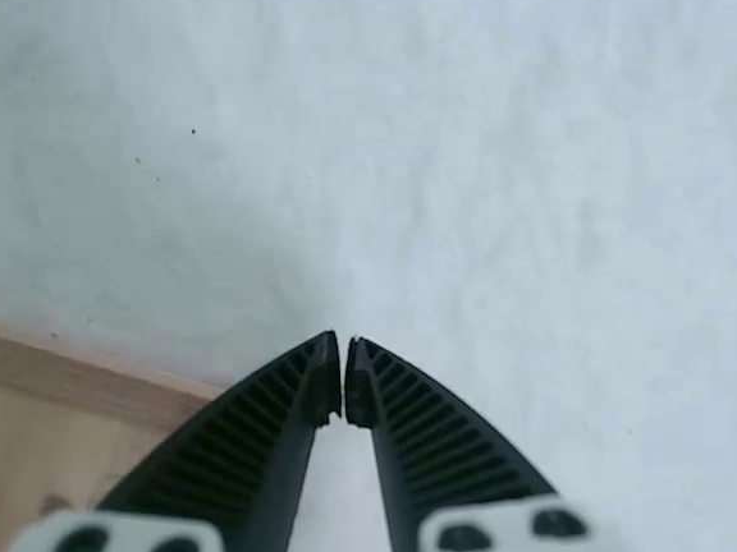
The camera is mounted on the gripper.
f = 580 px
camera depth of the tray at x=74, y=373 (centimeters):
13.3
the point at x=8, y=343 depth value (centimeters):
13.3
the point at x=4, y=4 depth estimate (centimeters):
12.7
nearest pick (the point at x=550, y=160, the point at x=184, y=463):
point at x=184, y=463
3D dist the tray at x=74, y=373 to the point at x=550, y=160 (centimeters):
12.2
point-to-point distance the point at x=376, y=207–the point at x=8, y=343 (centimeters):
9.1
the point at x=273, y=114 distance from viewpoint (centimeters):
13.4
